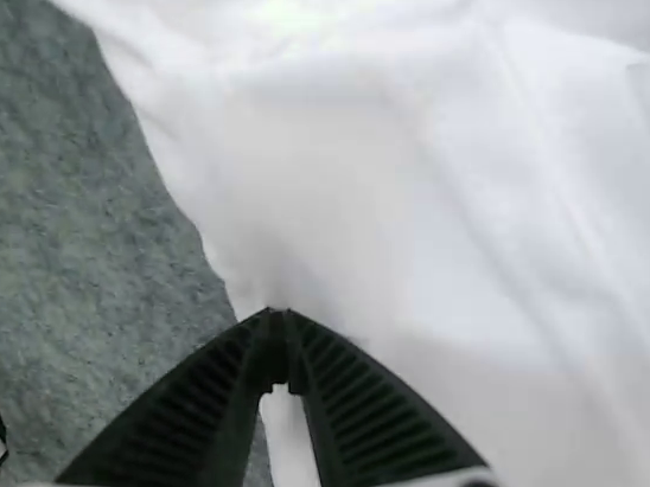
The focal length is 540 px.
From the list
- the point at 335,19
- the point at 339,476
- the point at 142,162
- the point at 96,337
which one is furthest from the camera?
the point at 96,337

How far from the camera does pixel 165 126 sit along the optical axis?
120 mm

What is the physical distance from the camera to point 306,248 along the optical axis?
128 millimetres

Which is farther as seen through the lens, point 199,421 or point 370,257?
point 370,257

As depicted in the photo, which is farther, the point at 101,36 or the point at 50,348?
the point at 50,348

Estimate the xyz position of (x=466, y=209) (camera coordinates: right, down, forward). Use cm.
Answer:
(3.1, -0.8, 12.0)

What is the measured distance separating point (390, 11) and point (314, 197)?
0.042 metres

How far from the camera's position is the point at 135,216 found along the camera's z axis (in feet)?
0.445

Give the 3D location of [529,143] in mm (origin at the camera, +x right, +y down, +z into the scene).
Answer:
(41, -20, 111)

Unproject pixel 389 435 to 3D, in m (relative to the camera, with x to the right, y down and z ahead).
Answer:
(0.011, 0.033, 0.091)

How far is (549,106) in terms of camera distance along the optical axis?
10.8 cm

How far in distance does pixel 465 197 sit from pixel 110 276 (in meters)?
0.097

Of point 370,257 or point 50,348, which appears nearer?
point 370,257

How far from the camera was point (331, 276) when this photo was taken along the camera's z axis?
131mm

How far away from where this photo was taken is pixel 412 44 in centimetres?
10.4

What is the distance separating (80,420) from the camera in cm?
18.8

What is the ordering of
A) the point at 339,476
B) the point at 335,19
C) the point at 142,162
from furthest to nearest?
the point at 142,162 > the point at 335,19 > the point at 339,476

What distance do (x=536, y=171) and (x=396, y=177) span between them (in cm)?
2.9

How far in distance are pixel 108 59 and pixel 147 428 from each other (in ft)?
0.253

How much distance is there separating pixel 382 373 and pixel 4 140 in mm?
107

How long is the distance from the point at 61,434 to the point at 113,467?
0.134 m

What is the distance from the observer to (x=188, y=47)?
4.40 inches

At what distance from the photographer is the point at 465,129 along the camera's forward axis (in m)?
0.111
